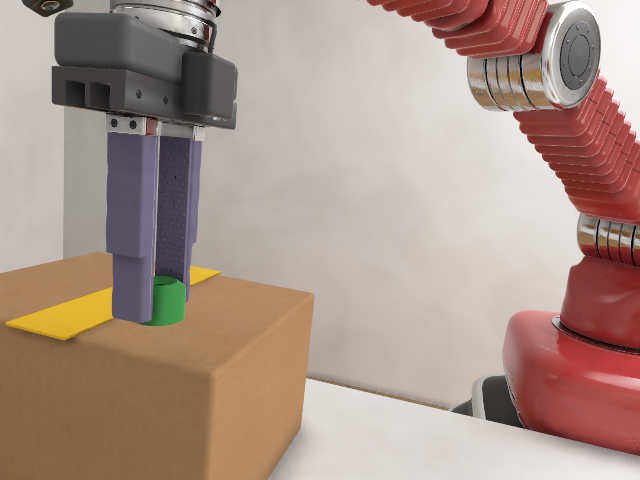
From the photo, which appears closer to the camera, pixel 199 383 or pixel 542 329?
pixel 199 383

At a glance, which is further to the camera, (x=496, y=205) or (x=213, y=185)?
(x=213, y=185)

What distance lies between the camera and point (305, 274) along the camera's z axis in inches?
89.19

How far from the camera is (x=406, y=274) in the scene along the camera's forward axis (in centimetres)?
213.2

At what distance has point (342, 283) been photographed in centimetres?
222.1

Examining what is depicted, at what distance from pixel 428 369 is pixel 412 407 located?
157.4 cm

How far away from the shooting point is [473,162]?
6.512 ft

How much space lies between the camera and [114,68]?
0.792 ft

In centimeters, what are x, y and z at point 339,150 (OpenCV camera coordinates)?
(8.8, -40.5, 213.3)

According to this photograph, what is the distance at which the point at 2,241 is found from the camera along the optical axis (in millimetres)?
1947

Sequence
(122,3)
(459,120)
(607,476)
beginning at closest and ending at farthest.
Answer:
(122,3) → (607,476) → (459,120)

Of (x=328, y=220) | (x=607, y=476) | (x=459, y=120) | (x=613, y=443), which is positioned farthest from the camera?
(x=328, y=220)

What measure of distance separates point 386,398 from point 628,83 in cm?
174.4

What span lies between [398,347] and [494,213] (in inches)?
29.23

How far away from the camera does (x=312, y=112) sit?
7.028 ft

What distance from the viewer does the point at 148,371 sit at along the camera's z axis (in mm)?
355

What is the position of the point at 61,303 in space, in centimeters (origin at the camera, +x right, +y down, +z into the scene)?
(-24.3, 6.0, 44.4)

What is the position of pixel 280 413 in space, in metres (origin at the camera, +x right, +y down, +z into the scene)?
(-0.042, 0.184, 0.502)

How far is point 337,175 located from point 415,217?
399 mm

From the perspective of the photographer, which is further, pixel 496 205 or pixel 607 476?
pixel 496 205

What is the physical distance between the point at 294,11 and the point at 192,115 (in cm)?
202.5

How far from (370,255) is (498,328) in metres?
0.64

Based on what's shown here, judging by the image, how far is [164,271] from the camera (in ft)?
1.13
